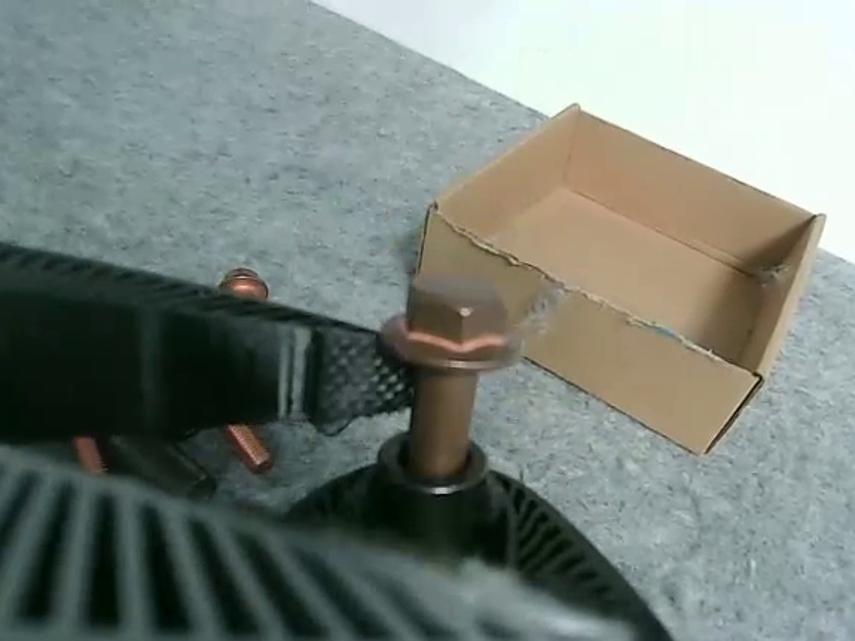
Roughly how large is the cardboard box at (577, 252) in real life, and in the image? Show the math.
Actual span ≈ 14.9 cm
Edge pixels: (446, 193), (779, 343)
Span in pixels = sqrt((779 - 446)^2 + (343 - 193)^2) = 365 px
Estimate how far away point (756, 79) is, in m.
0.40
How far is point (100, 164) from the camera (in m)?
0.34
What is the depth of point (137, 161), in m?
0.35
